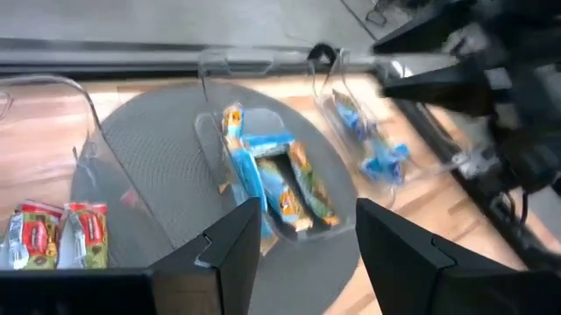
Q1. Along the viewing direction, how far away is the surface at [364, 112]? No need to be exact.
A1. Looks like 0.60 metres.

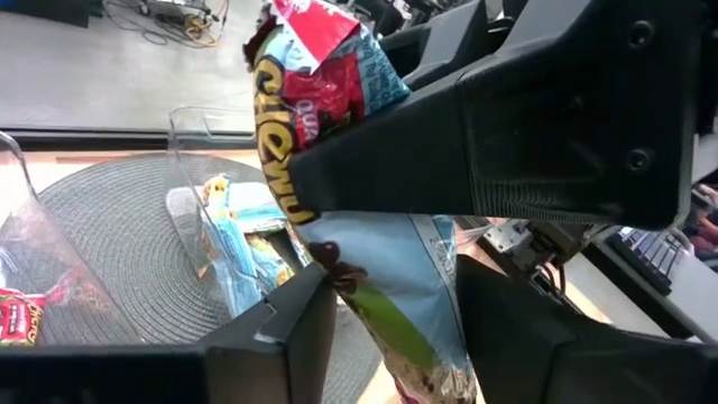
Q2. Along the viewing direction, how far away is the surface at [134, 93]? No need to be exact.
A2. Looks like 2.02 metres.

